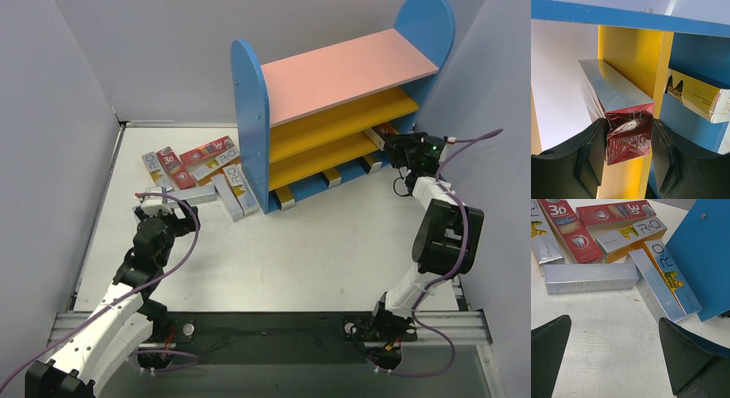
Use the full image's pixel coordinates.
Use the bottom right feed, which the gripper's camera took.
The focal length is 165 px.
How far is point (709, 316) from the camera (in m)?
0.34
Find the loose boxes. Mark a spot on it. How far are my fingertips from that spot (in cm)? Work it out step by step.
Where the fingertips would meet: pixel (614, 320), depth ≈ 14.9 cm
Loose boxes: pixel (591, 278), depth ≈ 29.0 cm
Ahead = object depth − fingertip depth = 29.0 − 14.9 = 14.1 cm
Right of the fingertips ≈ -4.5 cm
Down from the fingertips ≈ -5.7 cm
Total distance = √(ahead² + right² + down²) = √(14.1² + (-4.5)² + (-5.7)²) = 15.9 cm
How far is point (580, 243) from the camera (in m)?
0.32
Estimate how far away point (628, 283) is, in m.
0.32
